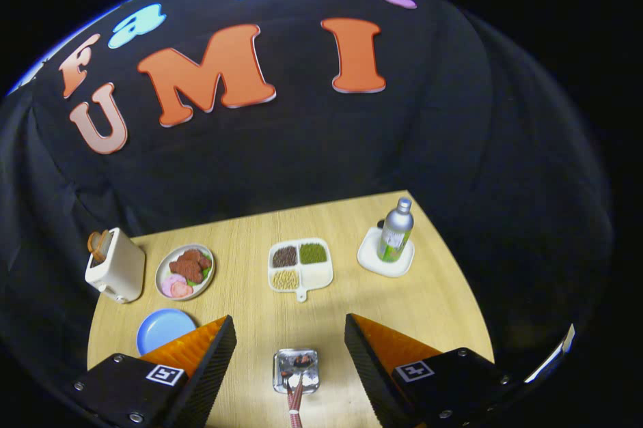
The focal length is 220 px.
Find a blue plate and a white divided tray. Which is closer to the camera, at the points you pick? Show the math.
Blue plate: pixel (166, 325), depth ~ 46.2 cm
White divided tray: pixel (312, 274), depth ~ 51.9 cm
Compare the depths: 46.2 < 51.9
Closer to the camera: blue plate
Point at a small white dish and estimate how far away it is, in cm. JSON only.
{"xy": [385, 268], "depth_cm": 49.0}
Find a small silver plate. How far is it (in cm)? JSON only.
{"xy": [285, 369], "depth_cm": 31.9}
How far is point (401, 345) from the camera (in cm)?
9.1
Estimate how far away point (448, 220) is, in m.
0.57
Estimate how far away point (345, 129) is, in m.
0.54
